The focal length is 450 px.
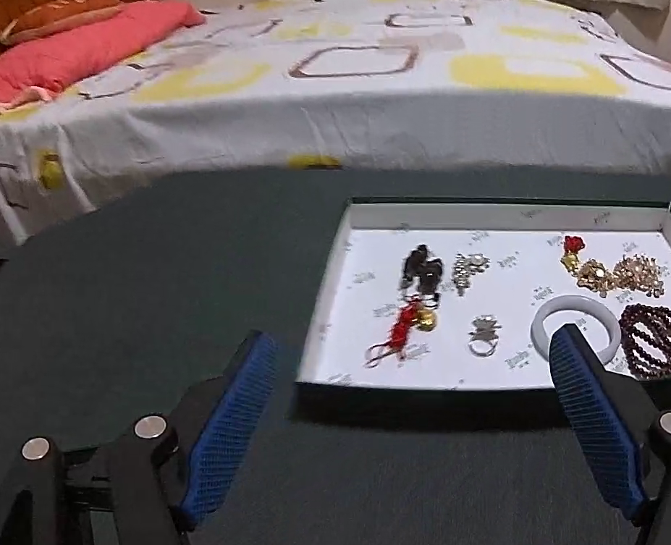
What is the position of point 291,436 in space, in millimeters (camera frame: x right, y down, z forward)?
(-32, 107, 276)

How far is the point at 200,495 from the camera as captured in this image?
71 millimetres

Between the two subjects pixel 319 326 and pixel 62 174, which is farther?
pixel 62 174

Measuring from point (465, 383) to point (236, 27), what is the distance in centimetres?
132.6

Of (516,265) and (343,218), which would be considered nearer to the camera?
(516,265)

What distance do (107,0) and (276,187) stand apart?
1249mm

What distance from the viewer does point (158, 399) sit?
1.019ft

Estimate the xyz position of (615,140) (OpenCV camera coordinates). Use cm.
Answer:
(37.7, -17.6, 49.6)

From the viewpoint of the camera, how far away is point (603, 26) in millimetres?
1167

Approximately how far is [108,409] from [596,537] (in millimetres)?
341

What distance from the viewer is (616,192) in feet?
1.531

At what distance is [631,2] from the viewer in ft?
4.349

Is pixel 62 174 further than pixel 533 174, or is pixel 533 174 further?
pixel 62 174

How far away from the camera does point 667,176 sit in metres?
0.486

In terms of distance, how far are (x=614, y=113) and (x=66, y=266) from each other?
725 mm

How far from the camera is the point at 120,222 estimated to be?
53.0cm

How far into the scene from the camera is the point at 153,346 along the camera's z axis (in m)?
0.353

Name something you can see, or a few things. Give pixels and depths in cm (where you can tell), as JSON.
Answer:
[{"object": "shallow white-lined tray", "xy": [509, 216], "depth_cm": 39.5}, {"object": "green table", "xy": [117, 286], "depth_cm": 42.2}, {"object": "ring", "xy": [483, 337]}, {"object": "bed", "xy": [378, 84], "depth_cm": 58.7}, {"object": "white bangle", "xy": [581, 315]}, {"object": "red flower", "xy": [574, 244], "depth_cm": 36.2}]
